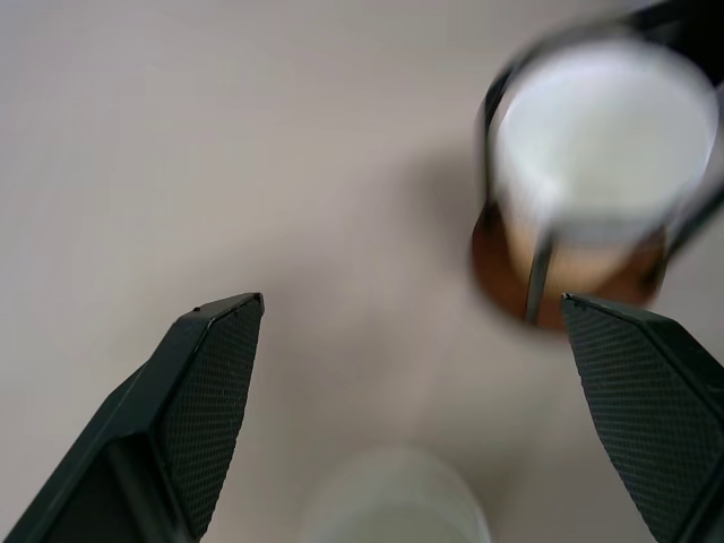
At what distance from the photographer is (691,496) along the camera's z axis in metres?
0.063

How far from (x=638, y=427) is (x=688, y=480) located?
12 mm

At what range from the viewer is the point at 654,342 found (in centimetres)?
7.2

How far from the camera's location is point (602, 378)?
0.088m

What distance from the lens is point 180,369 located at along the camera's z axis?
0.065m

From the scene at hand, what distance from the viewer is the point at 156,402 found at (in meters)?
0.060

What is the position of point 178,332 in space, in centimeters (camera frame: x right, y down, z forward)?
(-3.1, 1.0, 7.4)

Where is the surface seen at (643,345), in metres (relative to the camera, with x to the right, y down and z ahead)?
(0.047, 0.012, 0.074)

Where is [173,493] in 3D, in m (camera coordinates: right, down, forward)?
(-0.027, 0.031, 0.062)

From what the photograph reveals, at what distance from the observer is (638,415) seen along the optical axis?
7.5 cm

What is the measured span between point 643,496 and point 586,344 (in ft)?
0.099

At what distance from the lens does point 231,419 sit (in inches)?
3.26

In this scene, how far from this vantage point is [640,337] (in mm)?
75

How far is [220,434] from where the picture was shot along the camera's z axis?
0.076 metres
